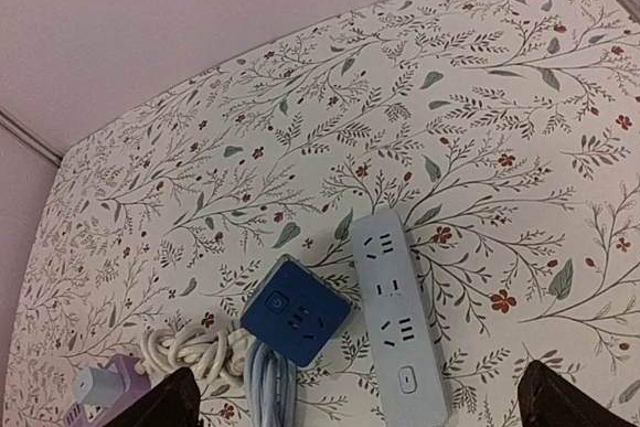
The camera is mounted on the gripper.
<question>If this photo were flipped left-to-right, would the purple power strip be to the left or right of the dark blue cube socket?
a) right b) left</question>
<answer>a</answer>
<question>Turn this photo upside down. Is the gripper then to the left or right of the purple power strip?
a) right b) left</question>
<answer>b</answer>
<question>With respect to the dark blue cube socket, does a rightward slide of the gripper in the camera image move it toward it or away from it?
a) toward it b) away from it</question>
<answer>b</answer>
